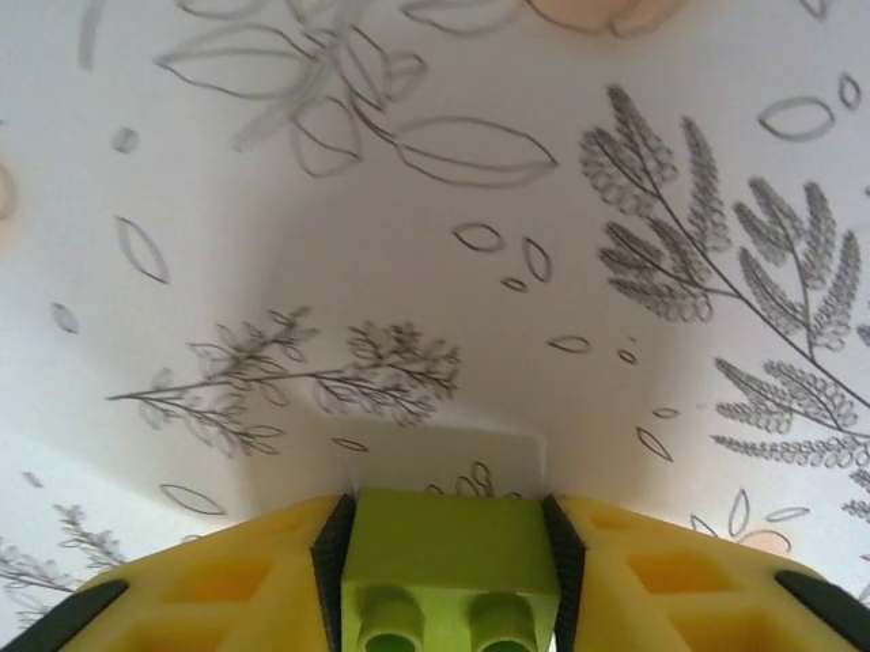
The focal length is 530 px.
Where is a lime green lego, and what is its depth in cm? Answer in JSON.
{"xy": [449, 571], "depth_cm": 7.7}
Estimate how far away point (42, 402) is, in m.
0.086
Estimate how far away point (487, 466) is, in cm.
8.9
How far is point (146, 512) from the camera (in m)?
0.095
